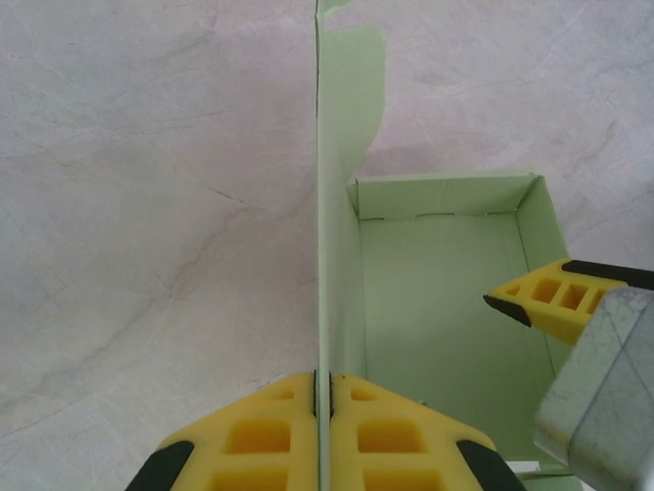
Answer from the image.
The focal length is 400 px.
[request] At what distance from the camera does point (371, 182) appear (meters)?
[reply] Depth: 0.232 meters.
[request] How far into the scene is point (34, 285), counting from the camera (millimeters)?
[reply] It's roughly 208 millimeters from the lens.
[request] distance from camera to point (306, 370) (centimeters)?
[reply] 22.9 centimeters or so.
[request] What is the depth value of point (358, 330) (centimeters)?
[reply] Its depth is about 19.9 centimeters.
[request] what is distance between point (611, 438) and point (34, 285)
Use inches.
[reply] roughly 9.7 inches
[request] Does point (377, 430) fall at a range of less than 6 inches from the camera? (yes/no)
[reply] Yes.
